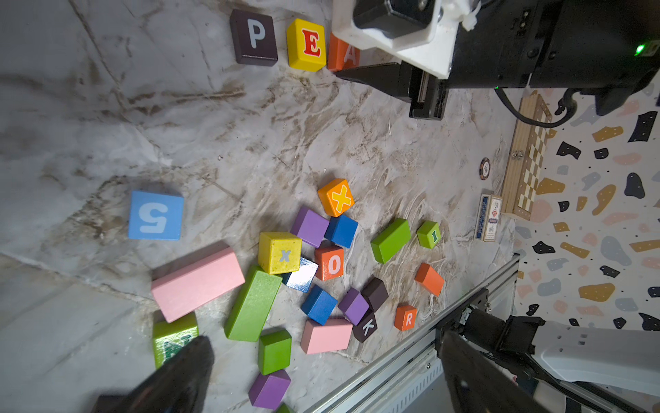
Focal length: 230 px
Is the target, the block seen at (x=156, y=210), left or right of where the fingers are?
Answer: Left.
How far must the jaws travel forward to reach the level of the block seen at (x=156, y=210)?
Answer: Around 0.081 metres.
